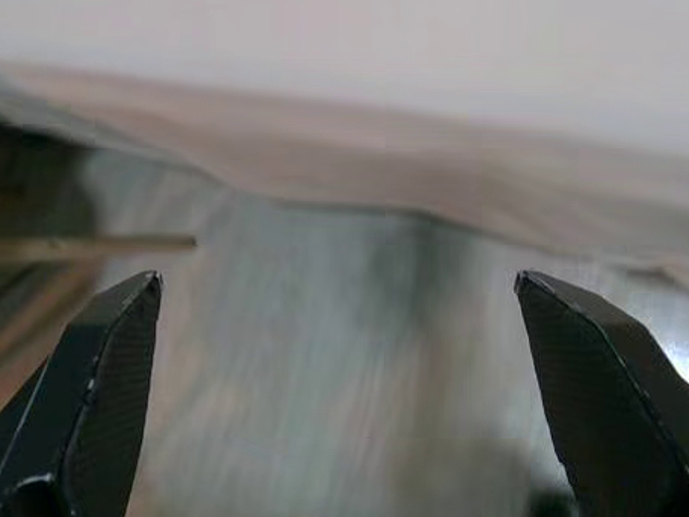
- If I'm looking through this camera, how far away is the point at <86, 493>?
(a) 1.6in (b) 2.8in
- b
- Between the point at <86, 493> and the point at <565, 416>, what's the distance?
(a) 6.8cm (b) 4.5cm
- a
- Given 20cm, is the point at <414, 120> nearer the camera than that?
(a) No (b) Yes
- a
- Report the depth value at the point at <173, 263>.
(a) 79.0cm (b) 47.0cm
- a
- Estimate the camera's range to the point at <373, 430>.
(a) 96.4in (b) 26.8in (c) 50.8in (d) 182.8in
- b
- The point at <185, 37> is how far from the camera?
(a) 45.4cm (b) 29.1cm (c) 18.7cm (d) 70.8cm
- b
